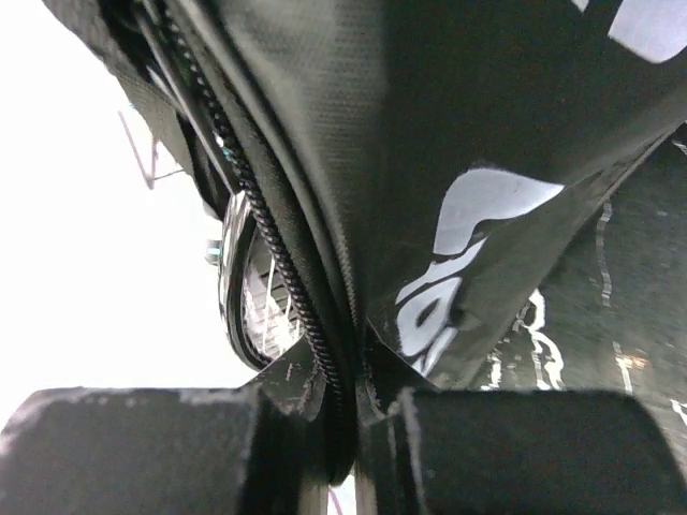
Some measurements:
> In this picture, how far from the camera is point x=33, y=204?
0.719 metres
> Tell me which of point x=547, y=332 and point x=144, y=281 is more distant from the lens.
point x=144, y=281
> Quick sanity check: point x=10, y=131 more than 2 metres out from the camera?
no
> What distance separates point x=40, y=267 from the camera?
0.734 metres
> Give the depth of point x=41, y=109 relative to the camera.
0.712 metres
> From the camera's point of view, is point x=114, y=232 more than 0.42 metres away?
yes
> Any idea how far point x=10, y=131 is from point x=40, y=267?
0.232 metres
